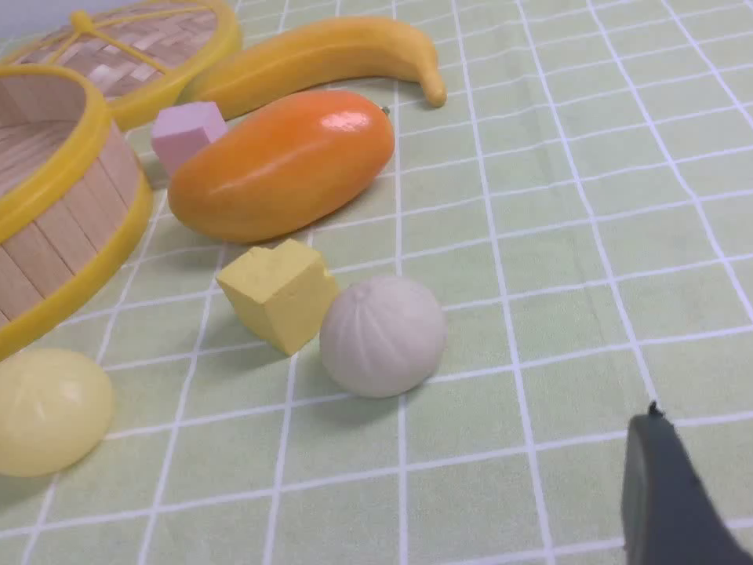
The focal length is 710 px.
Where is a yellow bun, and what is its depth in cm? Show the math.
Position in the image: (40, 412)
Edges: (39, 349), (39, 476)
Apparent span = 476 - 349 = 127 px
Actual span: about 5.1 cm
Distance from the camera = focal length * actual span / apparent span = 710 * 5.1 / 127 = 28.5 cm
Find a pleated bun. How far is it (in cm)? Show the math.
Position in the image: (382, 335)
Edges: (320, 336), (447, 336)
Apparent span = 447 - 320 = 127 px
Actual span: about 5.0 cm
Distance from the camera = focal length * actual span / apparent span = 710 * 5.0 / 127 = 28.0 cm
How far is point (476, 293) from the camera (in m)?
0.33
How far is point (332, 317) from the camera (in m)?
0.28
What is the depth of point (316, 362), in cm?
31.4
